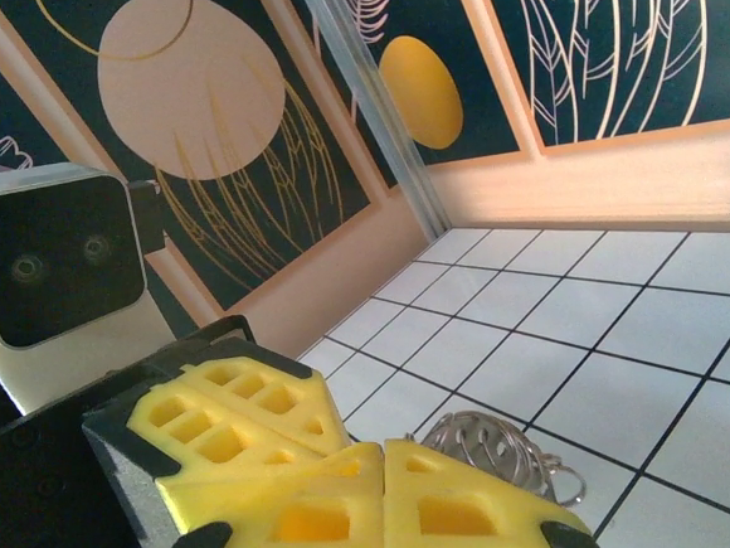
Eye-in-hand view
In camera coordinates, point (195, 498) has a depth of 102 mm.
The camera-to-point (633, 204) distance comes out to 600 mm.
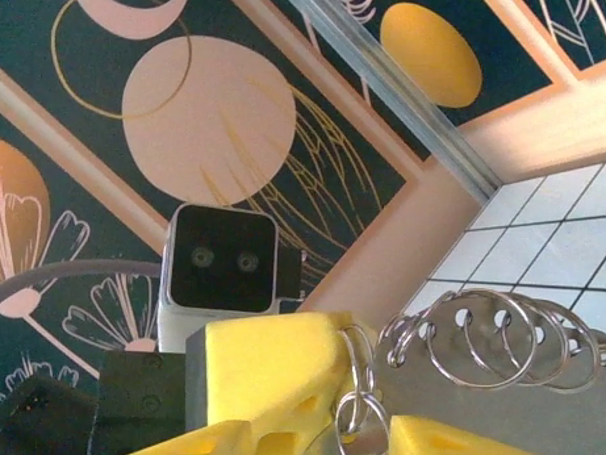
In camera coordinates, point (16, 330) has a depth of 683 mm.
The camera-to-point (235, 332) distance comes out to 126 mm.
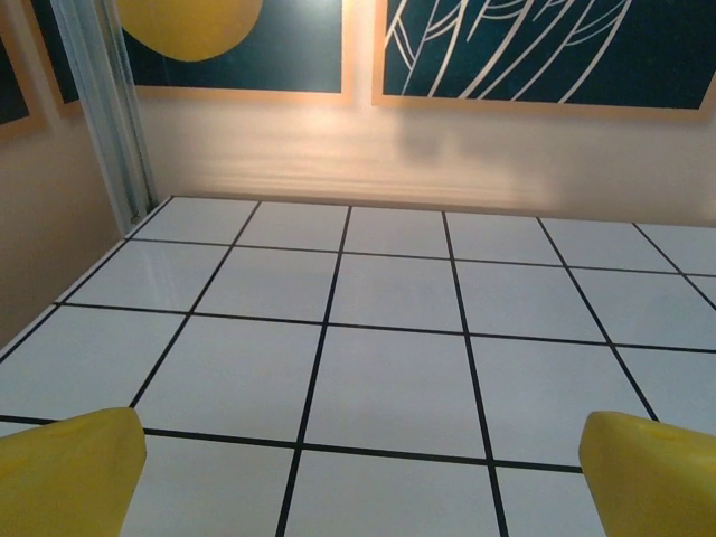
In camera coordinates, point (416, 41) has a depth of 416 mm.
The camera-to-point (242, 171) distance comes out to 500 mm.
